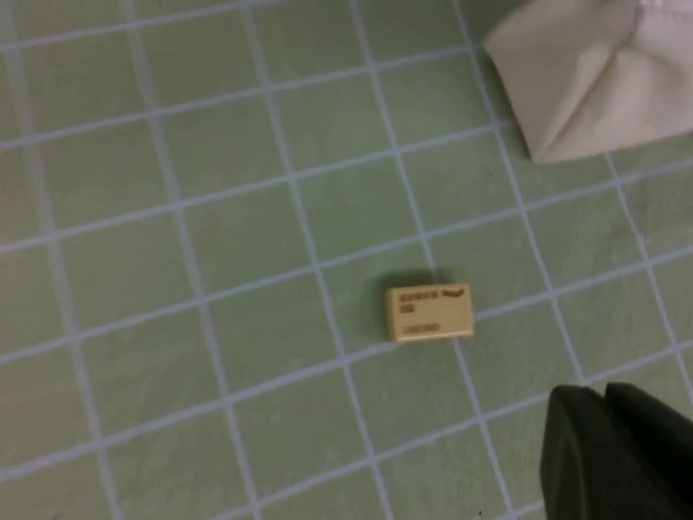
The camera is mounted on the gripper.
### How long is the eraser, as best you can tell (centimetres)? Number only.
3.5

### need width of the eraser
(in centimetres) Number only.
2.2

